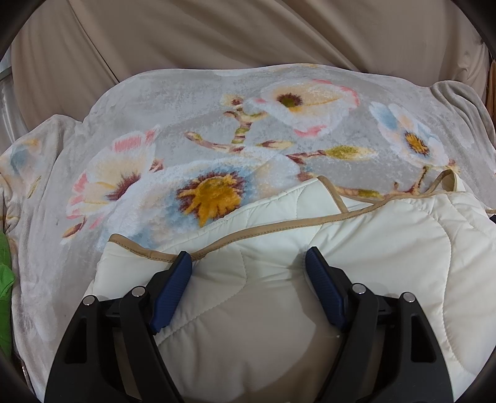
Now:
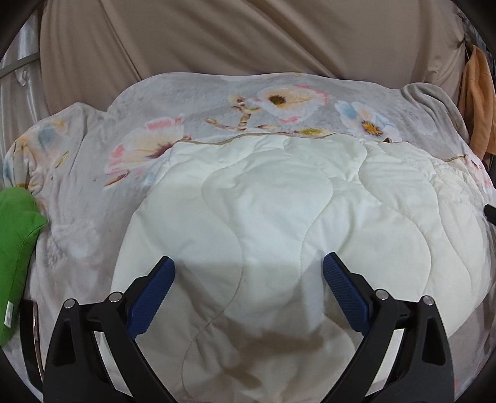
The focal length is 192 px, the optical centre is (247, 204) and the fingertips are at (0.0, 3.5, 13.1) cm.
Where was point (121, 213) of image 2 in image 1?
[72, 291]
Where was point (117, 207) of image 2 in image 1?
[69, 281]
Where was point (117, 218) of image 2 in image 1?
[69, 298]
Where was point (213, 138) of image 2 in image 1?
[192, 166]
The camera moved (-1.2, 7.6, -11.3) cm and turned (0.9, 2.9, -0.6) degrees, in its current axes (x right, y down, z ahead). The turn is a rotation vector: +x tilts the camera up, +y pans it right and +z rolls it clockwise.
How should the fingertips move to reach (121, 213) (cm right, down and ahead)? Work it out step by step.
Same point in image 1: (72, 291)
Lens distortion: too large to triangulate
Depth ≈ 21.9 cm
Right of the camera ≈ -17.2 cm
Down from the camera ≈ 1.2 cm
From the fingertips = (right, down, depth) - fingertips = (-17.2, 1.2, 21.9) - (0.0, 3.5, 13.1) = (-17.2, -2.3, 8.8) cm
Between the fingers? no
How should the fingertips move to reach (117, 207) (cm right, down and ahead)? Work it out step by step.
Same point in image 1: (69, 281)
Lens distortion: too large to triangulate
Depth ≈ 22.7 cm
Right of the camera ≈ -18.6 cm
Down from the camera ≈ 0.5 cm
From the fingertips = (right, down, depth) - fingertips = (-18.6, 0.5, 22.7) - (0.0, 3.5, 13.1) = (-18.6, -3.0, 9.6) cm
Between the fingers? no
